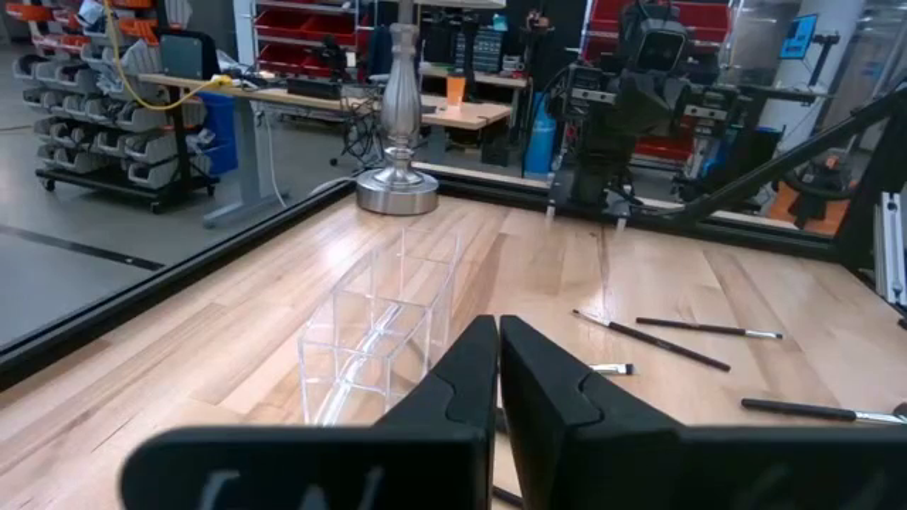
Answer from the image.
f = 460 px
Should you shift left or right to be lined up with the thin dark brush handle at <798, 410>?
right
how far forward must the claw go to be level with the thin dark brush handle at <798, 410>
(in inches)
7.3
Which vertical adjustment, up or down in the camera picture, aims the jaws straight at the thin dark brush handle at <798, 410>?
down
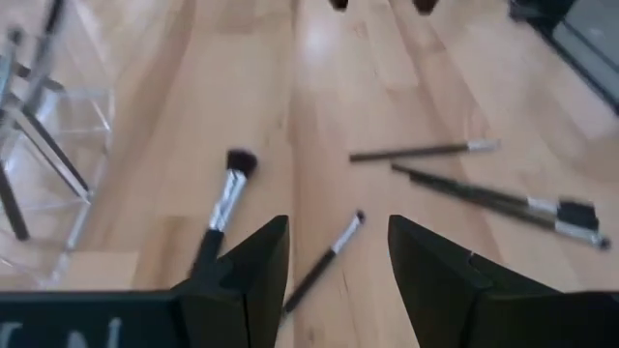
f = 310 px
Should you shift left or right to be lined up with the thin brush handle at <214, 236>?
left
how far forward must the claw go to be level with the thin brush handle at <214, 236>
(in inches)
2.7
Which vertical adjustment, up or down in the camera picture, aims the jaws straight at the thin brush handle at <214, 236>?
down
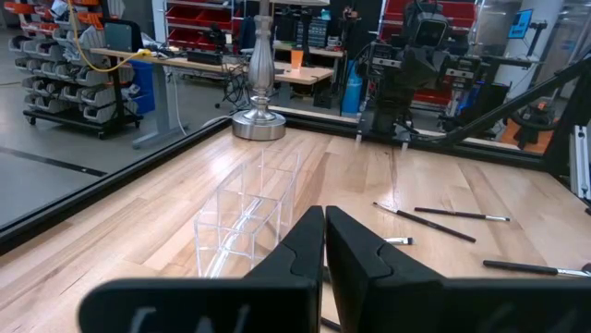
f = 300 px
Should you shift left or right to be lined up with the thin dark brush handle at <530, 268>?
right
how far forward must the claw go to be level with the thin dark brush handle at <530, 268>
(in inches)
7.4
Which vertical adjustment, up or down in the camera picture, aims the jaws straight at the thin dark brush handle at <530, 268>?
down
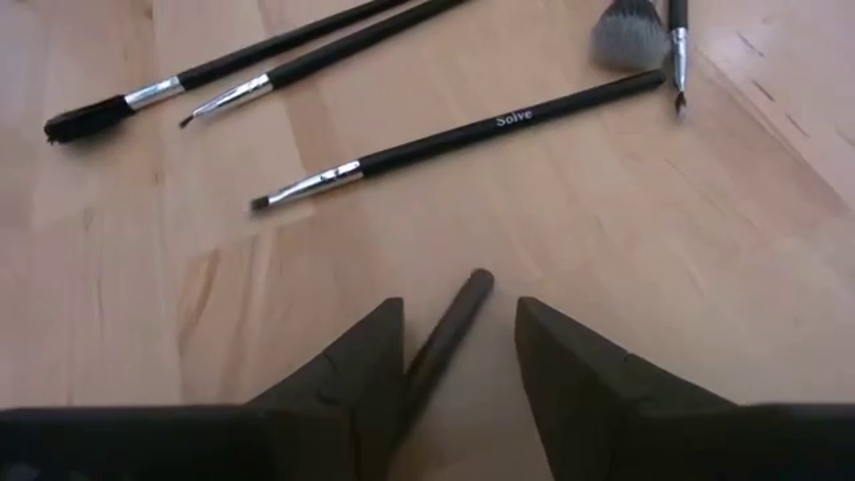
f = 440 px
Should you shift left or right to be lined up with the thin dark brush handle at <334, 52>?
left
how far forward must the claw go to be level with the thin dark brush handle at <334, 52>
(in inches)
2.6
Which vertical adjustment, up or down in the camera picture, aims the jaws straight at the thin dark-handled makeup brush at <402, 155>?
up
